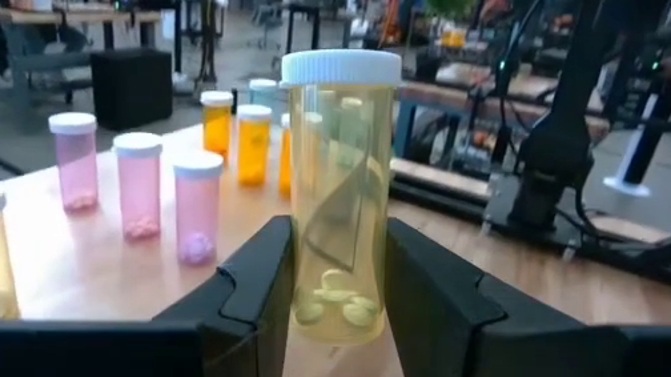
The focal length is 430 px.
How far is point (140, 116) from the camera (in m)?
3.445
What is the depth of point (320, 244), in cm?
9.6
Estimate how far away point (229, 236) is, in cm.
27.5
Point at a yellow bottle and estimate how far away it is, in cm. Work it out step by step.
Pixel: (338, 192)
Edges: (340, 49), (340, 344)
Apparent size = 344 − 49 = 295 px
Physical size ≈ 6.4 cm
Depth = focal length × physical size / apparent size = 430 × 6.4 / 295 = 9.3 cm
